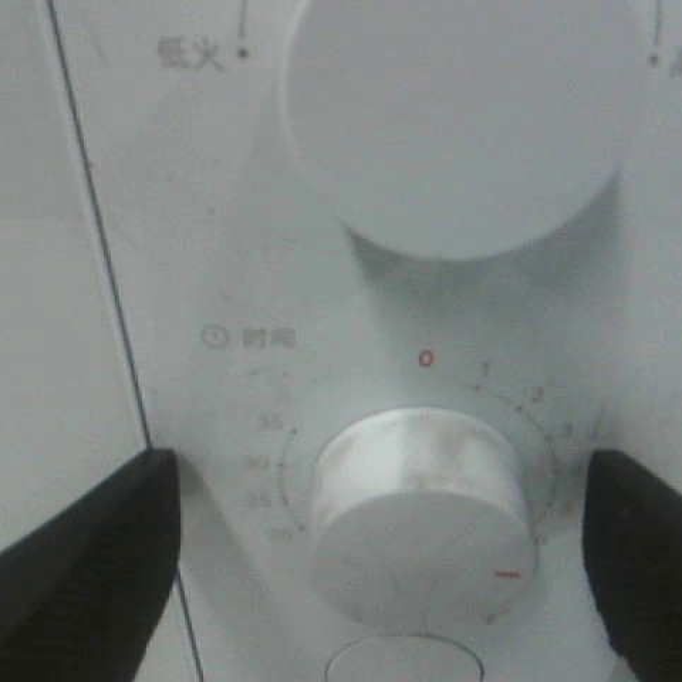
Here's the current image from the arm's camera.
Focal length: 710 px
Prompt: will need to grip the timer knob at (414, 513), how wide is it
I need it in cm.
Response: 3.4 centimeters

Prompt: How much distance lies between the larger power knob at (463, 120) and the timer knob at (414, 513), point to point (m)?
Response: 0.060 meters

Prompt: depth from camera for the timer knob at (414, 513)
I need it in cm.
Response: 10.6 centimeters

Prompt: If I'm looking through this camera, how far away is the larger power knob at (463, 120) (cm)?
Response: 7.2 centimeters

